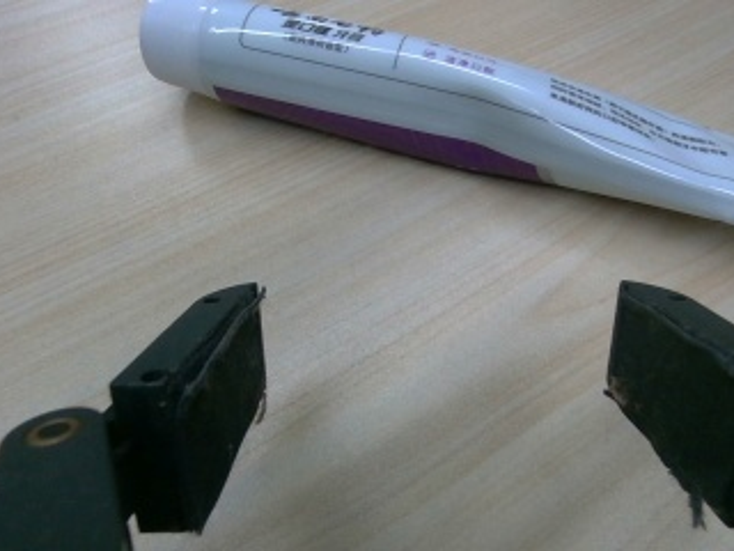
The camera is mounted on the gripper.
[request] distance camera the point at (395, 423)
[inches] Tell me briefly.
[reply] The point at (395, 423) is at a depth of 4.7 in.
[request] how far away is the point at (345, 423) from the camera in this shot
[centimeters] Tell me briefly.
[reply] From where the picture was taken, the point at (345, 423) is about 12.0 cm away.
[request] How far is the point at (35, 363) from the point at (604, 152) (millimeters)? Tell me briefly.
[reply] Measured point to point, the point at (35, 363) and the point at (604, 152) are 157 mm apart.
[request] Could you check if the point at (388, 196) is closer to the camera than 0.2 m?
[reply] Yes
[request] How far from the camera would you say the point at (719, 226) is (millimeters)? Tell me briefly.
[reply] The point at (719, 226) appears at a camera distance of 144 mm.
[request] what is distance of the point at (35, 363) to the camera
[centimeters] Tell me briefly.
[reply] The camera is separated from the point at (35, 363) by 12.9 cm.
